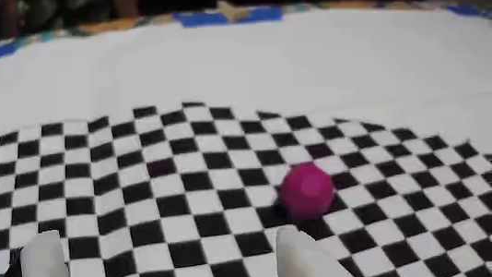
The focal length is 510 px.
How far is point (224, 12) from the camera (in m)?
0.617
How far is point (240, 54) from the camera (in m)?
0.515
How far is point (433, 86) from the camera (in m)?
0.472
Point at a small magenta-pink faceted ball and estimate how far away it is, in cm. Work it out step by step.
Location: (306, 188)
Opposite edges: (292, 215), (322, 170)
Apparent size = √((322 - 292)² + (215 - 170)²) = 54 px
Actual size ≈ 3.3 cm
Distance = focal length · actual size / apparent size = 510 · 3.3 / 54 = 31.2 cm
